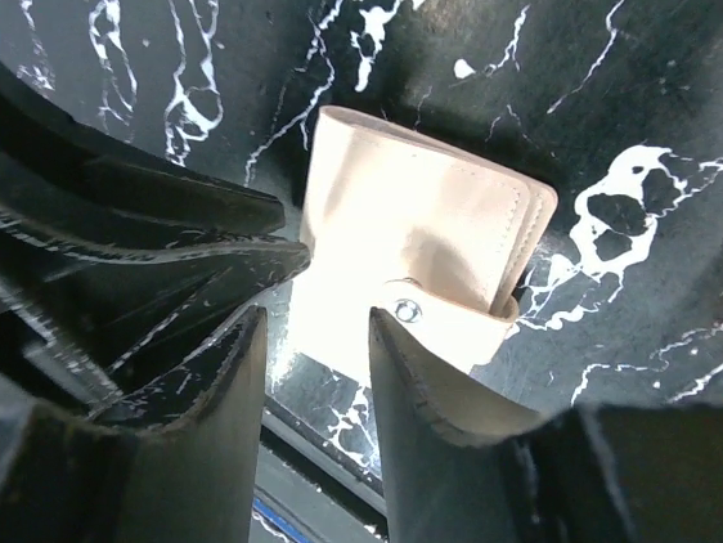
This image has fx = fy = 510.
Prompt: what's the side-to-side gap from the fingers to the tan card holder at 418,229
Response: right: 3.1 centimeters

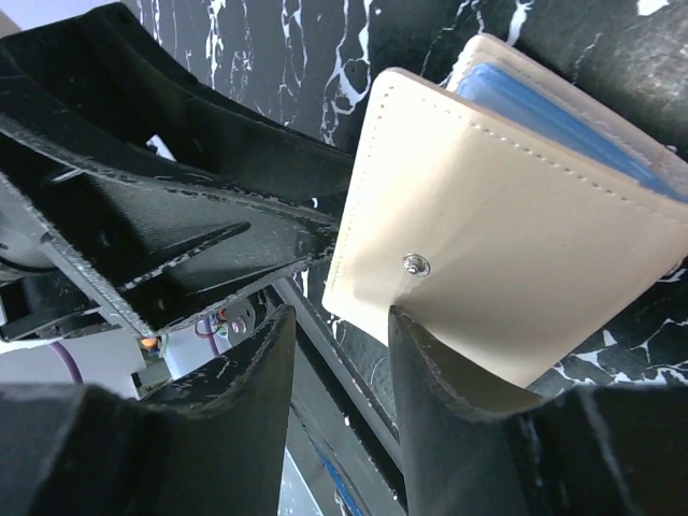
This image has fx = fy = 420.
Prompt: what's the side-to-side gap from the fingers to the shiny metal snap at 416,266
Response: right: 2.2 centimeters

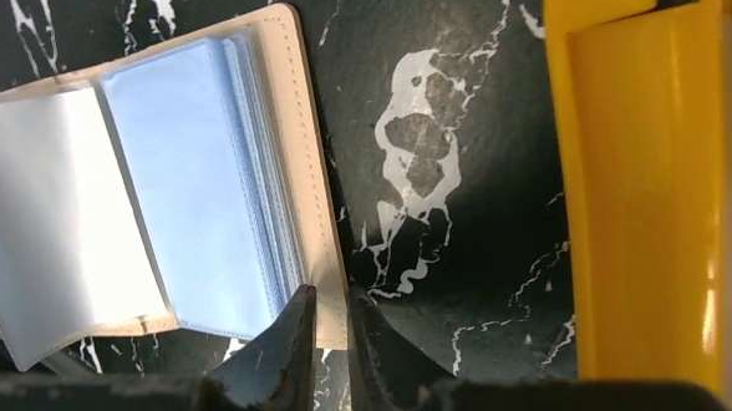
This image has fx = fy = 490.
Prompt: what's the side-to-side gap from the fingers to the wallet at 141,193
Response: left: 6.8 centimeters

